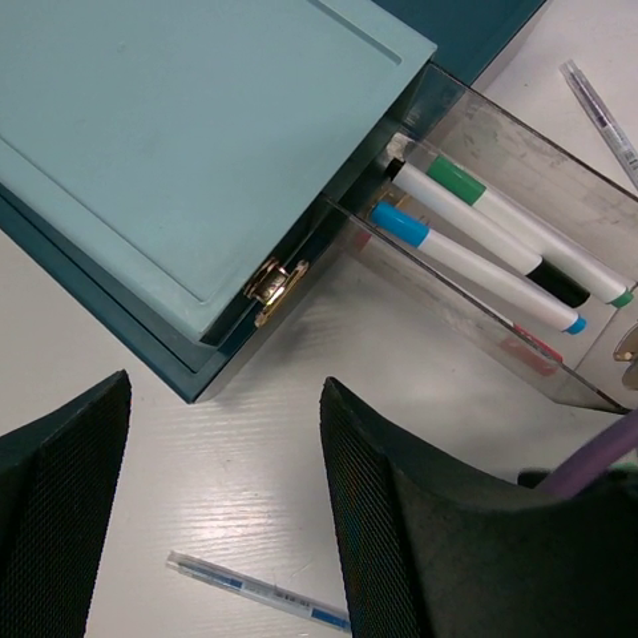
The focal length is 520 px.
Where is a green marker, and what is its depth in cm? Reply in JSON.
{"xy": [558, 249], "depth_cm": 26.3}
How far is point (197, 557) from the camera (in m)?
0.356
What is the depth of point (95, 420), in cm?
11.7
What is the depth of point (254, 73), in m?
0.227
